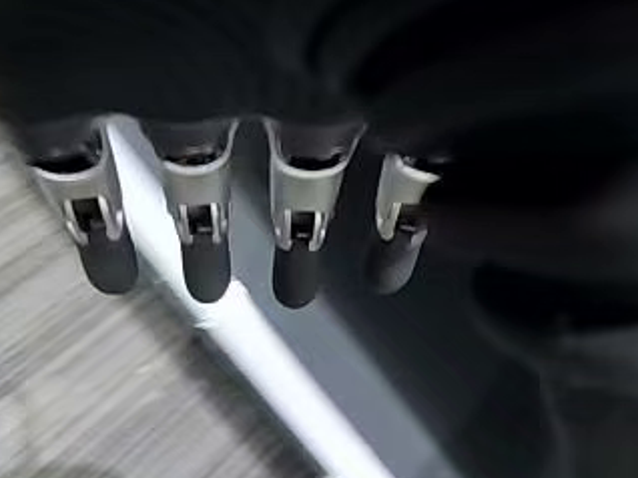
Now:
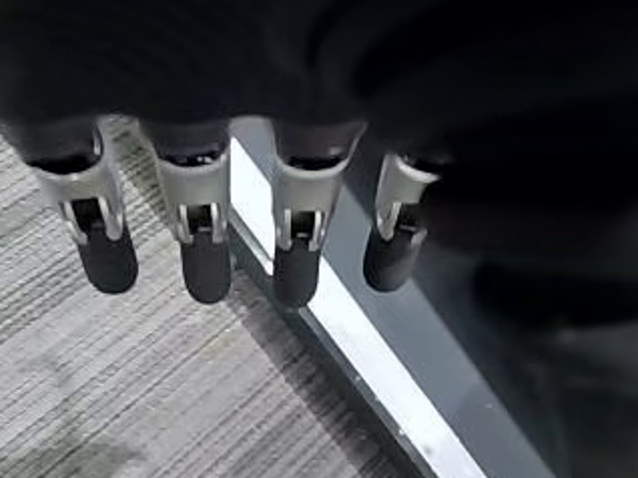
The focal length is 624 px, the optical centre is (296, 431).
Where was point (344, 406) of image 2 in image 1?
[303, 474]
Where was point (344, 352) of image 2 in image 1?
[301, 431]
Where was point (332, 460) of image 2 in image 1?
out of view
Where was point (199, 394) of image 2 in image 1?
[157, 471]
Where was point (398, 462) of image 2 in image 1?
out of view
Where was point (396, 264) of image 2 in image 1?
on the gripper
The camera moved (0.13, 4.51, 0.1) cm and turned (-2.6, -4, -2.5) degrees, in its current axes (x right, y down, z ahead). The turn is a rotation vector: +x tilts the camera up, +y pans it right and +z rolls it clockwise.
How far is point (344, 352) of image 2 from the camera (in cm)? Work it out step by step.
Same point in image 1: (301, 431)
Lens distortion: small
Corrected for the turn = (301, 431) rotated by (2.6, 4, 2.5) degrees = (345, 404)
Disparity in y = 404 − 352 = 52 px
Pixels from centre = 404 − 431 = -27 px
Depth = (focal length × move down − pixels from centre × move ahead) ÷ disparity = (624 × 4.51 − (-27) × 0.1) ÷ 52 = (2814.24 − (-2.7)) ÷ 52 = 2816.94 ÷ 52 = 54.2 cm
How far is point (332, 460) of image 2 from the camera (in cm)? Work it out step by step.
Same point in image 1: out of view, so can't triangulate
Estimated depth ≈ 70.2 cm
